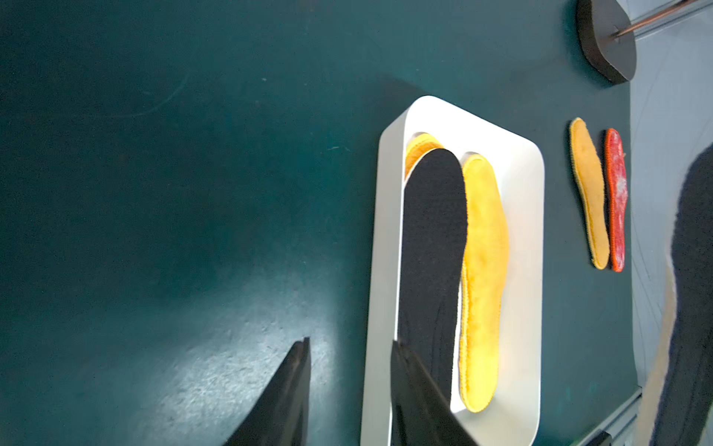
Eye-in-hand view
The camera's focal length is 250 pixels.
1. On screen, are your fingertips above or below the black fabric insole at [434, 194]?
In the frame, the fingertips are below the black fabric insole at [434, 194].
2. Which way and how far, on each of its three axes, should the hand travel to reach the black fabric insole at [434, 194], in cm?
Approximately 6.6cm to the right, 1.2cm up and 12.7cm forward.
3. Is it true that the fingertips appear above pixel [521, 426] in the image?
Yes.
